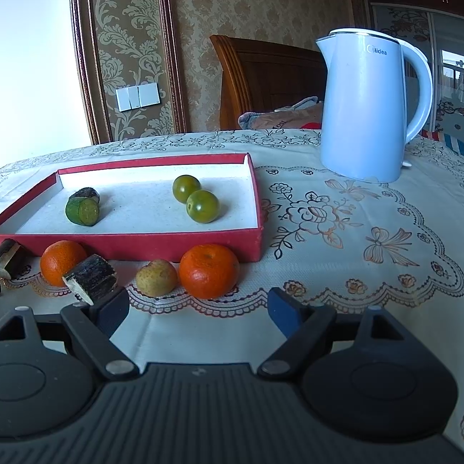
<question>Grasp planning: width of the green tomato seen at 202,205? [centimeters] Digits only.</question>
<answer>3</answer>
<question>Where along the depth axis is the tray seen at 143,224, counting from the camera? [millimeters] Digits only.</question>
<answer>287</answer>
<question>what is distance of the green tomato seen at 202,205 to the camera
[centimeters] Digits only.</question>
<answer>26</answer>
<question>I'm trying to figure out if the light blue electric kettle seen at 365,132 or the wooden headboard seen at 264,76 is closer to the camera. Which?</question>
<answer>light blue electric kettle</answer>
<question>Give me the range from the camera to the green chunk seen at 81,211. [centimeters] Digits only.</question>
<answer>28</answer>
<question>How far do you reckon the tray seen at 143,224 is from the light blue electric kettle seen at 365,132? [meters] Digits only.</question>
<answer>0.33</answer>
